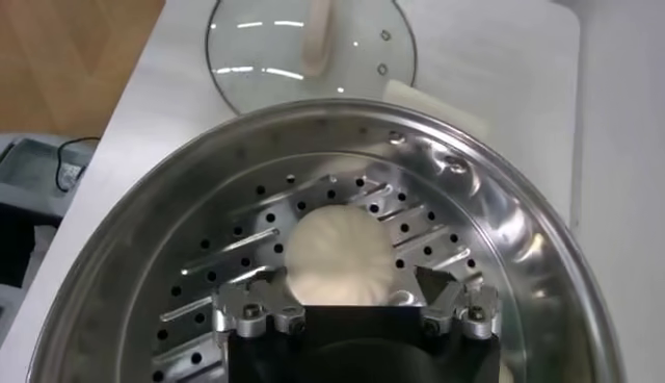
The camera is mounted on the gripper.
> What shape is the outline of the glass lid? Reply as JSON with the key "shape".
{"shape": "round"}
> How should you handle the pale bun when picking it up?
Grip it gently from the sides with light force, so its soft dough isn't squashed or torn.
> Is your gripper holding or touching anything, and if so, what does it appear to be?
Your gripper is right at a round, pale, pleated bun, though it isn't clear whether the jaws are touching it.
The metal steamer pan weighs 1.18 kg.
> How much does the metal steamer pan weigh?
1.18 kg
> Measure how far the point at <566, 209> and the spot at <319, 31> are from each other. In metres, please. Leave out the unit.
0.400
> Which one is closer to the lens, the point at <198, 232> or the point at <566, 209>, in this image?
point at <198, 232>
